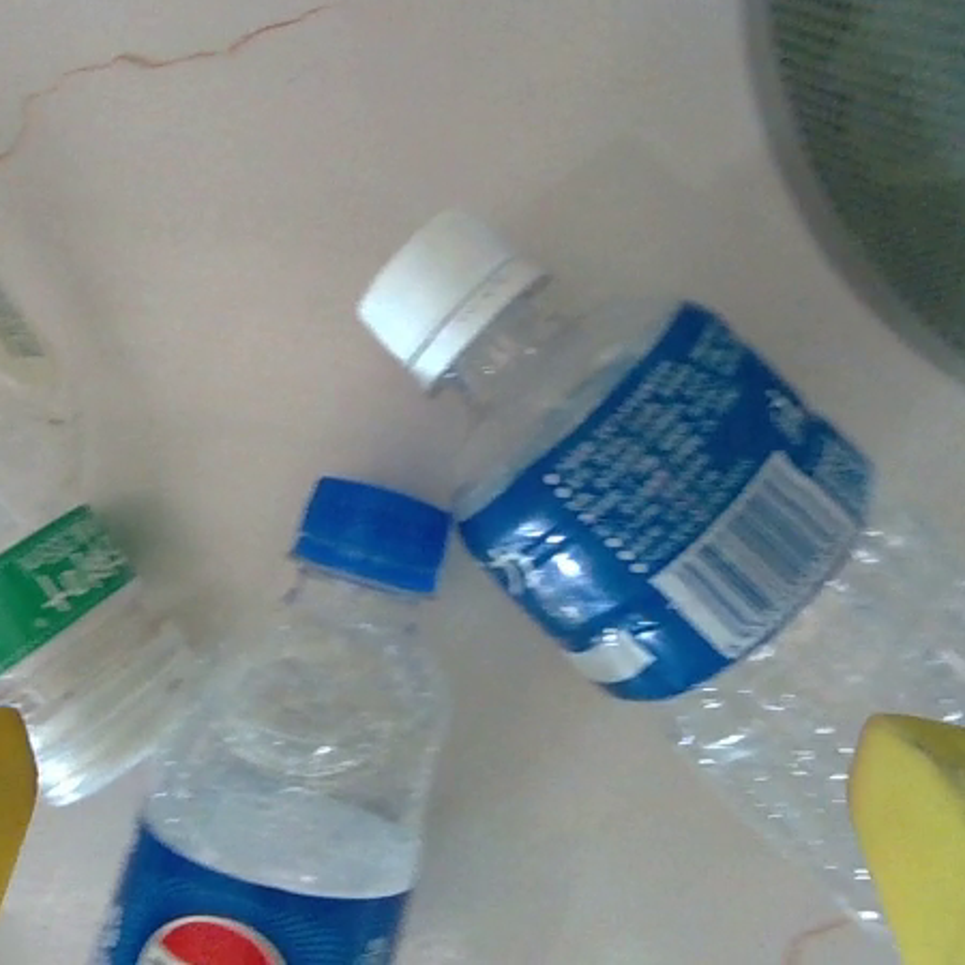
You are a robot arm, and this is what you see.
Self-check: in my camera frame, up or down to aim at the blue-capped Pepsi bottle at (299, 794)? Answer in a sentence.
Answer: Go down to aim at the blue-capped Pepsi bottle.
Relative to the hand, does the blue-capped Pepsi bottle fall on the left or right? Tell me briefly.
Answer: Confirmed: left.
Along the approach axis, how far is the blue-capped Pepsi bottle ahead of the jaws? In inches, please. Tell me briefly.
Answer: Still 1.5 in.
